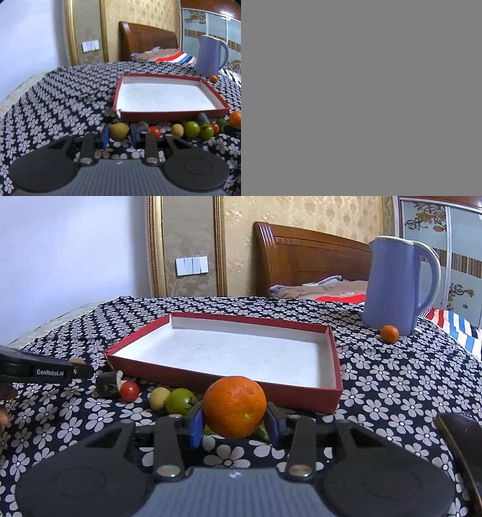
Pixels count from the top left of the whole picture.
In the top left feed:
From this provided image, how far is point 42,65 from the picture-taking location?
0.761 m

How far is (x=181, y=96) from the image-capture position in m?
0.314

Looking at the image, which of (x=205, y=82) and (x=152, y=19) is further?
(x=152, y=19)

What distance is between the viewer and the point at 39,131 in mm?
213

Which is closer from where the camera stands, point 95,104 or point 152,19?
point 95,104

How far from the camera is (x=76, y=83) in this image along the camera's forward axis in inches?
17.08

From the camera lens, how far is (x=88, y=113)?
268mm

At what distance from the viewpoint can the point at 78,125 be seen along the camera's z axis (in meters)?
0.237

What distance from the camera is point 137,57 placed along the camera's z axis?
1149 mm

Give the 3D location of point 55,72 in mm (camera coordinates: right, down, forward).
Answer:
(-372, -159, 568)

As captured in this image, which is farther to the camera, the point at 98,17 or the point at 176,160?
the point at 98,17

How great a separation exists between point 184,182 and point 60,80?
56.1cm

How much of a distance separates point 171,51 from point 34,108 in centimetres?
185.1

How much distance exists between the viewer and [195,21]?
217.6cm

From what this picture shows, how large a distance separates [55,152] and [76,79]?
45.5cm

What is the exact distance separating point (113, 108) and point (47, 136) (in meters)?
0.160

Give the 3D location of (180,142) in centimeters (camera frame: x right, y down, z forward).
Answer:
(5.0, 3.4, 7.8)
